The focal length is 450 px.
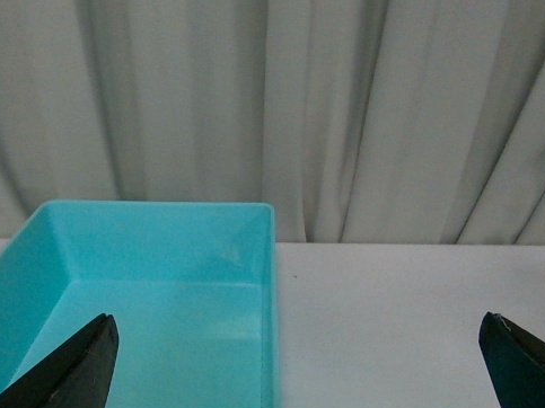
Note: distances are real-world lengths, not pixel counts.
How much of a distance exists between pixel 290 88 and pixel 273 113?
0.031 meters

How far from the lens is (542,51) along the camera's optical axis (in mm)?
469

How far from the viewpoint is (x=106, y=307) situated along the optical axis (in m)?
0.459

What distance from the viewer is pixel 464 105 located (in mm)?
476

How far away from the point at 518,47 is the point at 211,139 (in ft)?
1.072

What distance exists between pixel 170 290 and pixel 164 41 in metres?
0.257

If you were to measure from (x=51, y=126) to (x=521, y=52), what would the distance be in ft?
1.630

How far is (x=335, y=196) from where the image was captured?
546 mm

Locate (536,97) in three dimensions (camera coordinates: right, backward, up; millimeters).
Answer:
(270, -476, 109)

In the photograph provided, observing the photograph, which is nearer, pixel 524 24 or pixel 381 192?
pixel 524 24

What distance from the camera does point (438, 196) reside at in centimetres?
54.4

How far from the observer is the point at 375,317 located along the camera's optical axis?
1.555ft

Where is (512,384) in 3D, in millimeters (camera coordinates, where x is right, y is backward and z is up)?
(48, -90, -36)

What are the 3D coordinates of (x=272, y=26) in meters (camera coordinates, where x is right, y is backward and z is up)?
(0.000, -0.420, 0.163)

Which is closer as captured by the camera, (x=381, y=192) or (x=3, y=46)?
(x=3, y=46)

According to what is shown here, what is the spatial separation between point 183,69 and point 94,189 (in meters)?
0.184

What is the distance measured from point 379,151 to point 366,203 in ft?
0.242

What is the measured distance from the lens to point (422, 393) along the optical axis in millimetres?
388

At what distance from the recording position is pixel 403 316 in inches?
18.81

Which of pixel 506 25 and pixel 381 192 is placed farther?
pixel 381 192

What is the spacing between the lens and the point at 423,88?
0.465m
